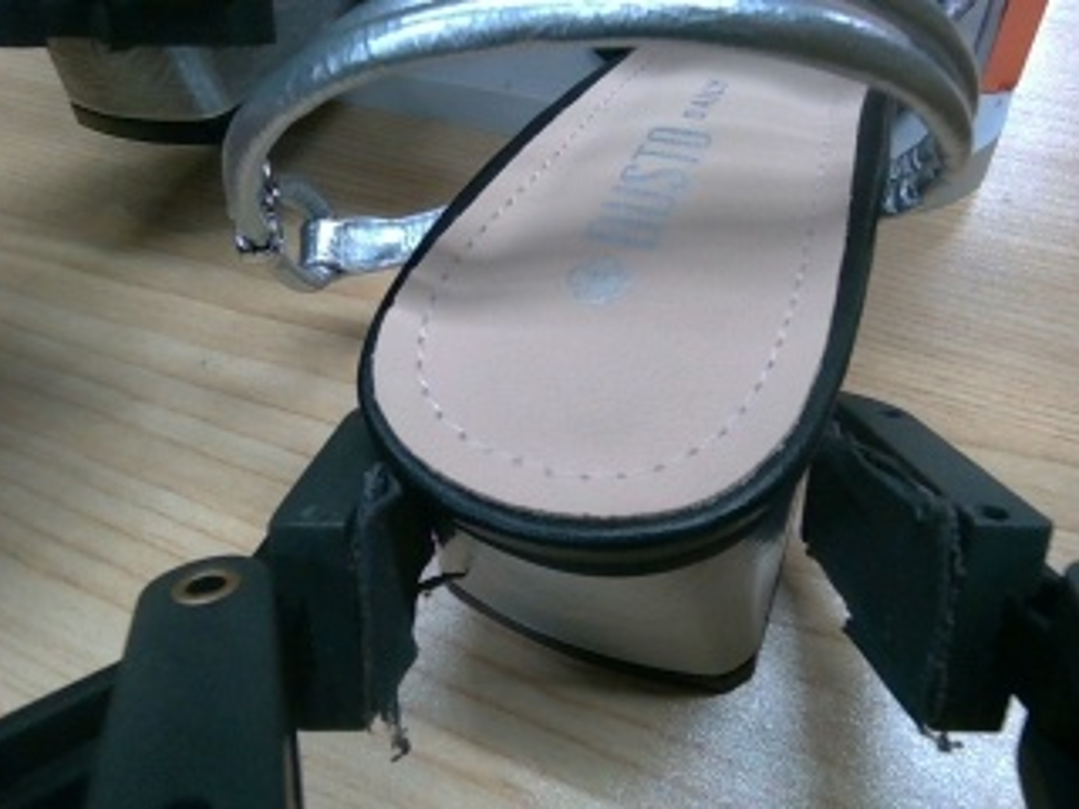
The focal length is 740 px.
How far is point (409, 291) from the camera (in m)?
0.09
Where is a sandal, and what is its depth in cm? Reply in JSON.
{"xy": [615, 325], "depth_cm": 7.8}
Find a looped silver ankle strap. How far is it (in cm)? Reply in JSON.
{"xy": [885, 42], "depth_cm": 6.6}
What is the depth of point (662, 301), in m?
0.08
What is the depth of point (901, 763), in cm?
9.8
